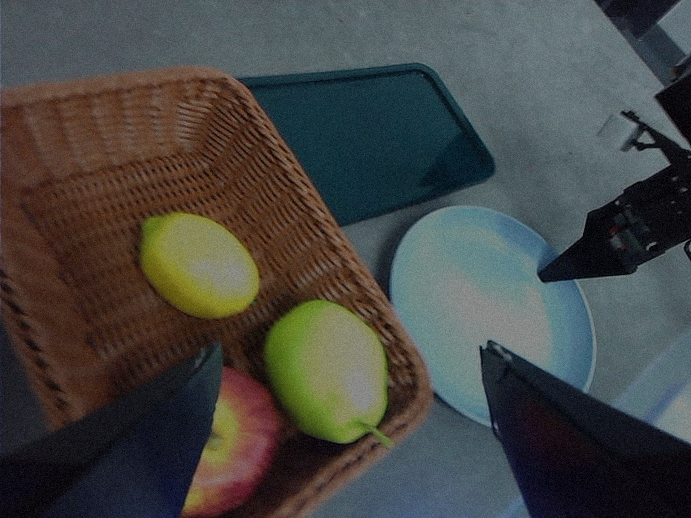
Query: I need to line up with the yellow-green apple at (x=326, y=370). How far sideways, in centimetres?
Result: Left 1.5 centimeters
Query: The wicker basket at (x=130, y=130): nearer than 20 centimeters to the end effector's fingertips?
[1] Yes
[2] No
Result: [2]
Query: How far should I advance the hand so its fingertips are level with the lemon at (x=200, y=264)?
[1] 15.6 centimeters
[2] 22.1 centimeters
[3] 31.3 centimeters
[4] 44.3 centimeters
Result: [1]
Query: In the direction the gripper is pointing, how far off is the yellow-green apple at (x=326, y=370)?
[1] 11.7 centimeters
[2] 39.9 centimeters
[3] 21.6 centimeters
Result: [1]
